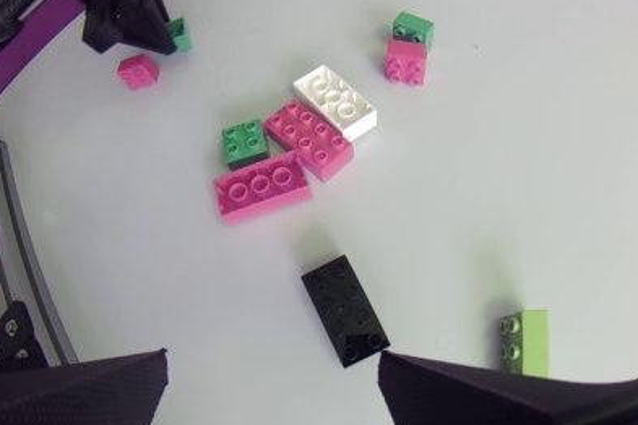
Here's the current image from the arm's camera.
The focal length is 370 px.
Judging from the image, the black long brick is about 6.4 centimetres long.
The black long brick sits 21.9 centimetres from the camera.
The span of the black long brick from edge to edge is 3.0 centimetres.
